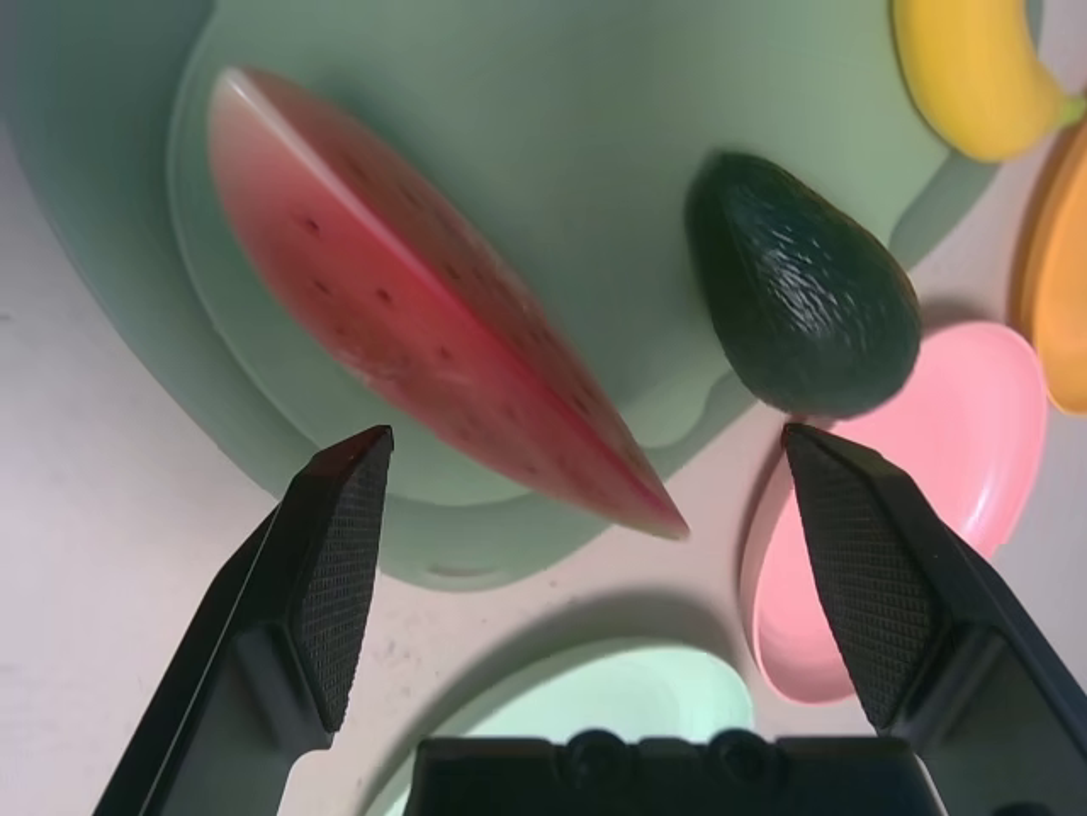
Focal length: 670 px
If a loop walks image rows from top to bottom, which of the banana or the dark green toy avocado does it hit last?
the dark green toy avocado
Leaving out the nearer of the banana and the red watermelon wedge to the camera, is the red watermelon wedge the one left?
no
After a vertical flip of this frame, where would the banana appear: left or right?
right
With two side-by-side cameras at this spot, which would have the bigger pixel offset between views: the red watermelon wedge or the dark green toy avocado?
the red watermelon wedge
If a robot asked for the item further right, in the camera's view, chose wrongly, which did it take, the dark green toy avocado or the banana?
the dark green toy avocado
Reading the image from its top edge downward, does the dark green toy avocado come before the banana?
no
